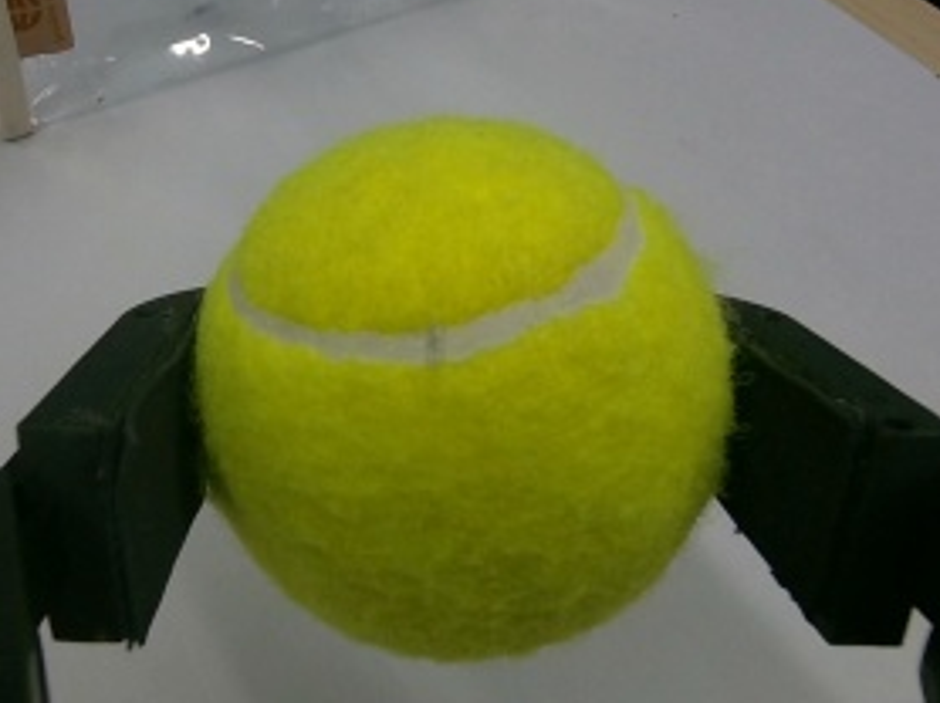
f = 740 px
Input: Compared to 0.04 meters, is the yellow-green tennis ball wider? Yes or no?
Output: yes
Input: If I'm looking through this camera, how far away is the yellow-green tennis ball?
Output: Seen from the camera, the yellow-green tennis ball lies at a depth of 0.065 meters.
